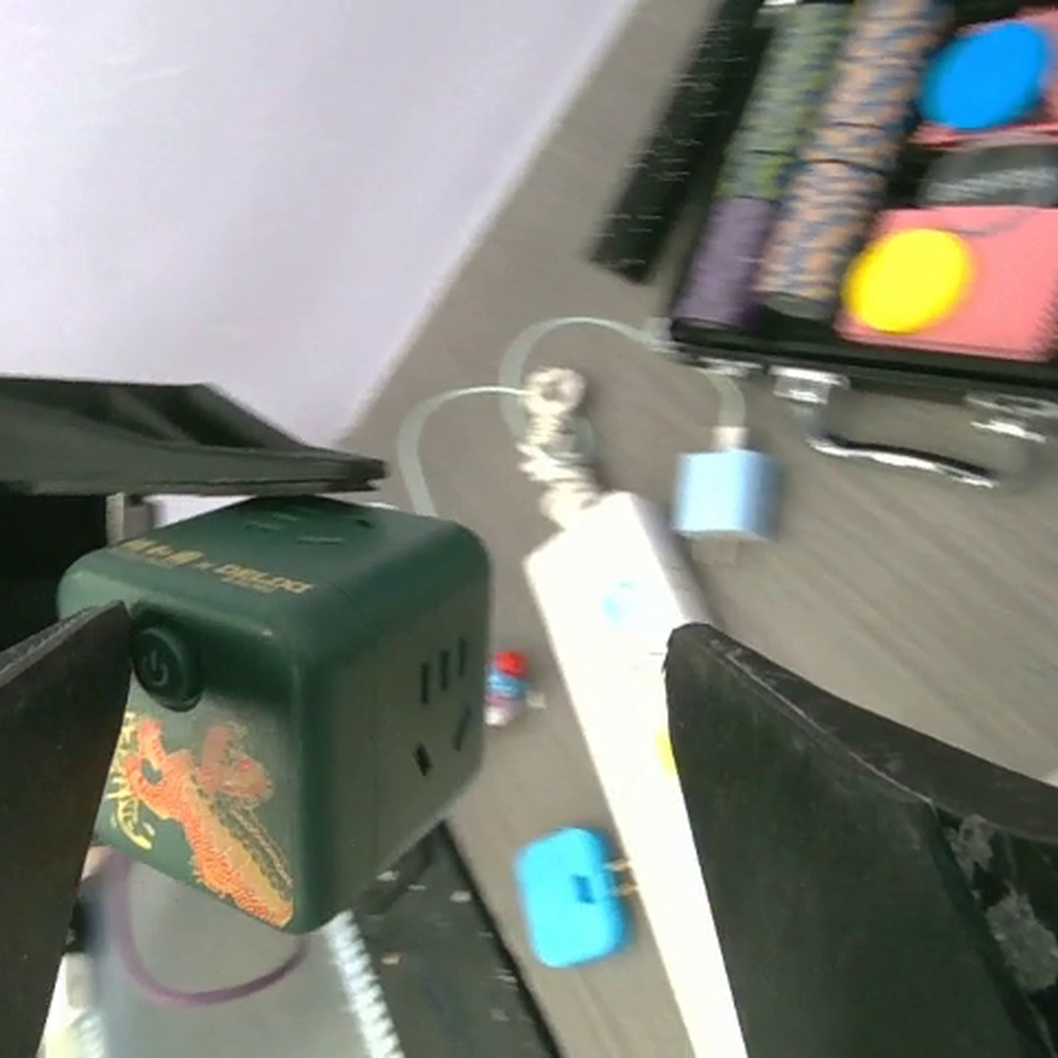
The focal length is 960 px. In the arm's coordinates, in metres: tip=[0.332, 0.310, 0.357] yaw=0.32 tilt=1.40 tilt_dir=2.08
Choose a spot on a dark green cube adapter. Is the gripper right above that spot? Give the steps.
Dark green cube adapter: pixel (307, 600)
Where the gripper would land: (393, 639)
Offset right in the picture ≈ -0.001 m
Offset up in the picture ≈ 0.003 m
Picture right, in the arm's axes = (cos(yaw), sin(yaw)) = (cos(0.32), sin(0.32)) = (0.949, 0.315)
Picture up, in the arm's axes = (-sin(yaw), cos(yaw)) = (-0.315, 0.949)
Move = offset right × picture right + offset up × picture up = -0.001 × (0.949, 0.315) + 0.003 × (-0.315, 0.949) = (-0.002, 0.003) m
New position = tip + move = (0.332, 0.310) + (-0.002, 0.003) = (0.330, 0.313) m
Distance to move = √((-0.002)² + 0.003²) = 0.004 m
Lined up (within 0.02 m)? 0.004 < 0.02, so yes
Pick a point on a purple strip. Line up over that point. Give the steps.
Purple strip: pixel (715, 296)
Where the gripper would land: (393, 639)
Offset right in the picture ≈ -0.076 m, ignoring height (the point only appears right of the landing spot because of the viewpoint)
Offset up in the picture ≈ 0.271 m
Picture right, in the arm's axes = (cos(yaw), sin(yaw)) = (cos(0.32), sin(0.32)) = (0.949, 0.315)
Picture up, in the arm's axes = (-sin(yaw), cos(yaw)) = (-0.315, 0.949)
Move = offset right × picture right + offset up × picture up = -0.076 × (0.949, 0.315) + 0.271 × (-0.315, 0.949) = (-0.157, 0.233) m
New position = tip + move = (0.332, 0.310) + (-0.157, 0.233) = (0.175, 0.543) m
Distance to move = √((-0.157)² + 0.233²) = 0.281 m
Lined up before the move (within 0.02 m)? 0.281 ≥ 0.02, so no
